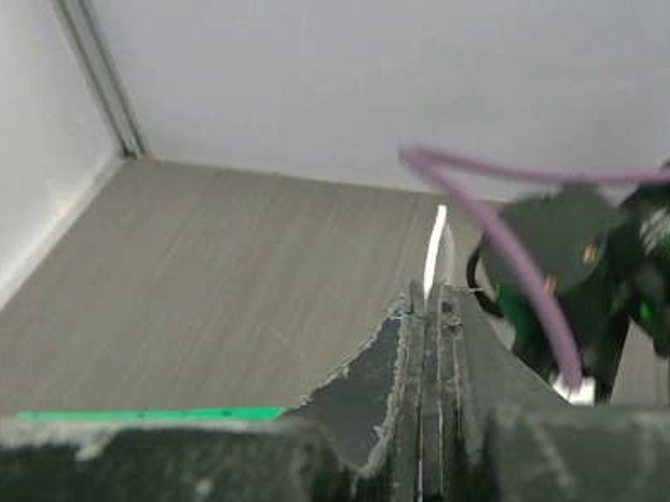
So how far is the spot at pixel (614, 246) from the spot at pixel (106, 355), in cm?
Best guess: 59.9 cm.
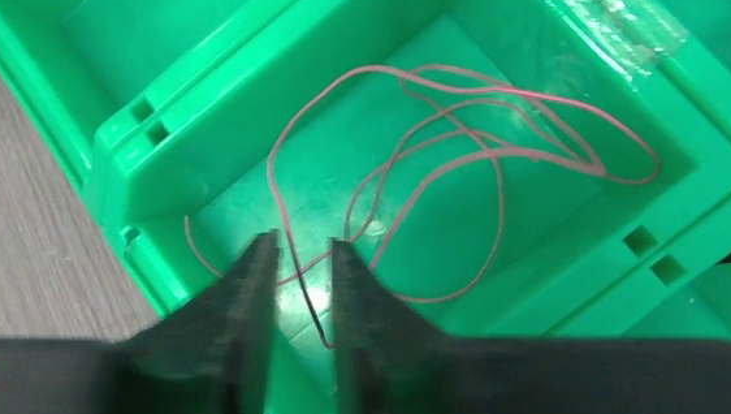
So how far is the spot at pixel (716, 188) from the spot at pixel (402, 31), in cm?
Best guess: 12.4 cm.
